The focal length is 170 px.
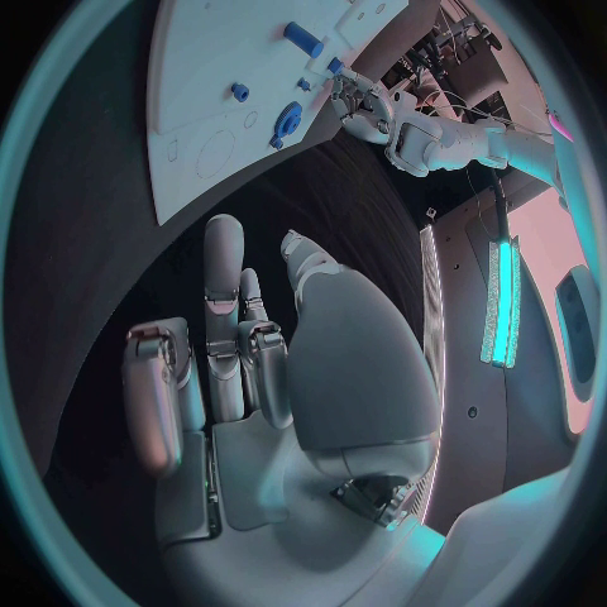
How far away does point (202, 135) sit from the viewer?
14.8cm

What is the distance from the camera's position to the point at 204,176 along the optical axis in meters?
0.203

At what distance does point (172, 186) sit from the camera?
0.161 metres

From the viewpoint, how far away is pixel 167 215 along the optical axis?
185mm

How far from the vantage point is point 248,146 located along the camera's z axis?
0.783 ft

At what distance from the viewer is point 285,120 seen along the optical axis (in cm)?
24.4

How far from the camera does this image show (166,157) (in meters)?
0.124
